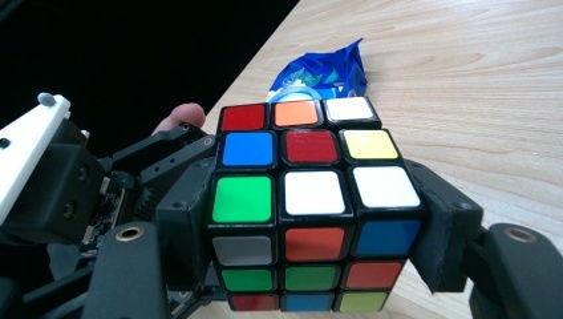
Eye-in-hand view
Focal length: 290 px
Input: farther from camera: the spot at column 27, row 148 or the cube seen at column 312, row 213?
Output: the spot at column 27, row 148
Input: How far into the scene is the spot at column 268, row 76, counting from the camera?
Output: approximately 486 millimetres
Input: Which is farther out, the spot at column 539, row 210 or the spot at column 272, row 285?
Output: the spot at column 539, row 210
Input: Using depth, how far is the spot at column 27, row 148 from the spot at column 314, row 205?
Output: approximately 132 millimetres
Input: camera to the spot at column 314, row 205 distance pls
Output: approximately 78 millimetres
Input: Is the spot at column 37, row 188 nearer the camera than the spot at column 328, row 144, or is it the reverse?
Output: the spot at column 328, row 144
Input: The spot at column 272, row 285 from the cube seen at column 312, row 213, distance?
Output: approximately 32 millimetres
